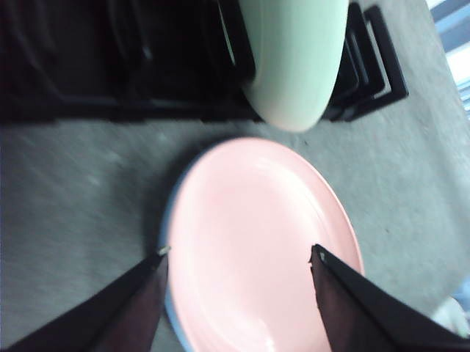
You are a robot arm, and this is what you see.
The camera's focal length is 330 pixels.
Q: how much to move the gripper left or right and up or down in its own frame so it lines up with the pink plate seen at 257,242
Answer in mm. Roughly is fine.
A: right by 14, then down by 85
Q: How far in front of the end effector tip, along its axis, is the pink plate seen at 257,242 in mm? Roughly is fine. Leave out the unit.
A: 147
